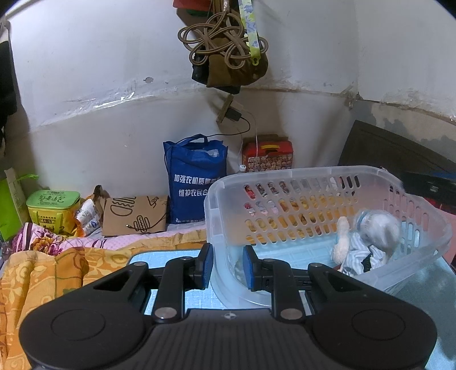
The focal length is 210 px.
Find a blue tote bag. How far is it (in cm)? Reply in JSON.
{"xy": [194, 182], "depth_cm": 86.3}
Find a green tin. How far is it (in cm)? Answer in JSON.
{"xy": [52, 209], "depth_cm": 69.0}
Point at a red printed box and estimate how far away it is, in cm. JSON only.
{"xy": [268, 156], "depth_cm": 103.0}
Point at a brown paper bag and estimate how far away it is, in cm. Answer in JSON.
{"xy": [134, 215], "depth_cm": 90.5}
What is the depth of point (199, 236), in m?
0.774
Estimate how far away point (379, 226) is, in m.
0.194
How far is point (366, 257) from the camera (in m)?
0.202
